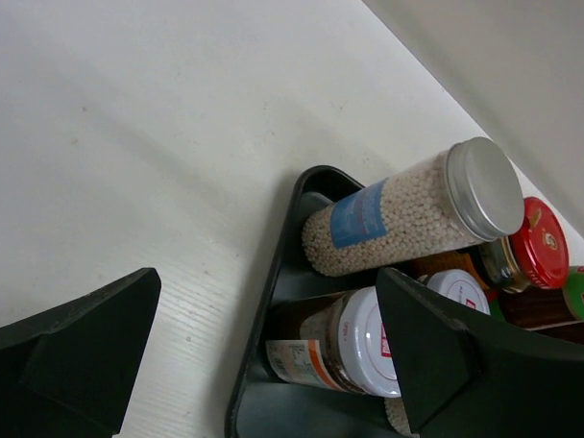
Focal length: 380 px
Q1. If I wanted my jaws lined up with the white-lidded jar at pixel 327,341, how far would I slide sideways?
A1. From here, 3.2 centimetres right.

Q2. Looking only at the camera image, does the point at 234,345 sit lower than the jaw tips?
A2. Yes.

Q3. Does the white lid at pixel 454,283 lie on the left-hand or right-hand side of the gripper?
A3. Going by the photo, right.

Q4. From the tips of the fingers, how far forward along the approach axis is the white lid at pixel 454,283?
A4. 5.4 centimetres more.

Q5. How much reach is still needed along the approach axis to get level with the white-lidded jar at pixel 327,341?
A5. 0.6 centimetres or so.

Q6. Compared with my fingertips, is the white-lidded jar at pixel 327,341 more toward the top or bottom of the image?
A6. The white-lidded jar at pixel 327,341 is nearer the bottom of the image than the fingertips.

